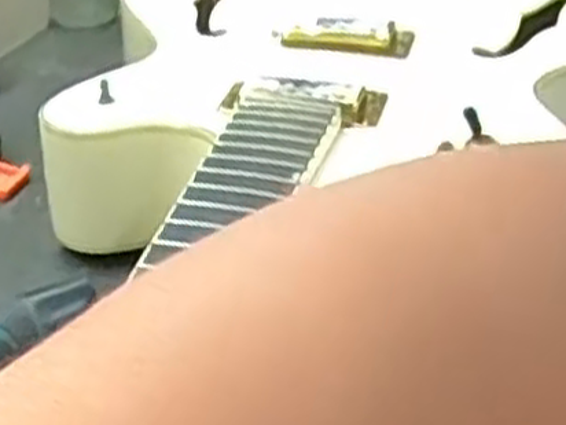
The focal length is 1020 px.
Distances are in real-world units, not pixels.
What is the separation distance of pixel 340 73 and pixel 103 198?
18.0 cm

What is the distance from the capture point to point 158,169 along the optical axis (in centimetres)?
59.2

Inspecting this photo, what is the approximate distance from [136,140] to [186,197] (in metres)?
0.100

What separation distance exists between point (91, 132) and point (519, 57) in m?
0.284

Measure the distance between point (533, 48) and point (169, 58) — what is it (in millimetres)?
236

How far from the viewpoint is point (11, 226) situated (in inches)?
26.67

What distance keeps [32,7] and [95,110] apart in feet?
1.396

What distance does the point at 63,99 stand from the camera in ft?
1.980

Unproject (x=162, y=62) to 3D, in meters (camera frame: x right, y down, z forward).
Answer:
(-0.079, -0.098, 0.664)

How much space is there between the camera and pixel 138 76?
638 mm

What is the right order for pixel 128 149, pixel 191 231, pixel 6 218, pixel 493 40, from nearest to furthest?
pixel 191 231, pixel 128 149, pixel 6 218, pixel 493 40

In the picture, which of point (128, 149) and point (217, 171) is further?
point (128, 149)

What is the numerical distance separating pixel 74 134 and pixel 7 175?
0.522 ft

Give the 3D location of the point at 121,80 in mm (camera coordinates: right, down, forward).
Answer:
(-100, -82, 627)

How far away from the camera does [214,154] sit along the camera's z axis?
53.0cm

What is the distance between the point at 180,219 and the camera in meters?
0.480

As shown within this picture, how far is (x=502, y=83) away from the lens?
706mm

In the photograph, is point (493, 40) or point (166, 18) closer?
point (166, 18)

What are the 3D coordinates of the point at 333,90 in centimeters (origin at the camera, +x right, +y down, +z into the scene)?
(2.8, -6.9, 58.5)

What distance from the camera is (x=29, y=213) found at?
27.01 inches

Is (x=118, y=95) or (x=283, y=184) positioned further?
(x=118, y=95)

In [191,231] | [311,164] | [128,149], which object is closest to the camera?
[191,231]

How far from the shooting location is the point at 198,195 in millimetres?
496
